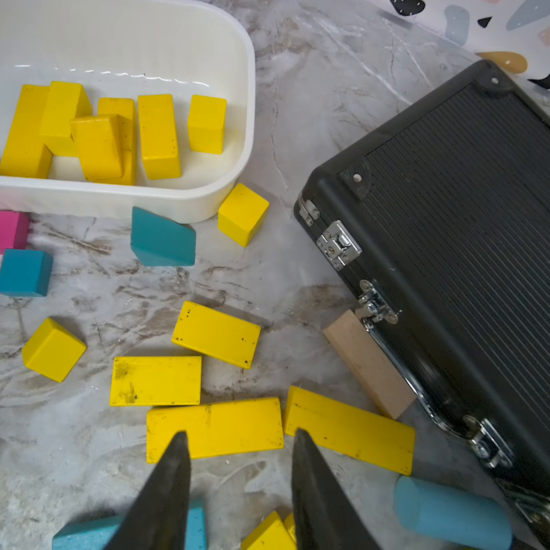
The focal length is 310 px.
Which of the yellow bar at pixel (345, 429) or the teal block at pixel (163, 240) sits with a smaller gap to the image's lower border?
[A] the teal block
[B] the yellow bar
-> [B]
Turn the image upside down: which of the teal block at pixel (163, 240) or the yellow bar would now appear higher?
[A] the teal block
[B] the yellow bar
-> [B]
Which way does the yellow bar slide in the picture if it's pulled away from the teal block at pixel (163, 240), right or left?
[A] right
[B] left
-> [A]
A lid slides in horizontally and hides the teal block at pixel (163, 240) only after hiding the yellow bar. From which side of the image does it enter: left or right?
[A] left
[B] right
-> [B]
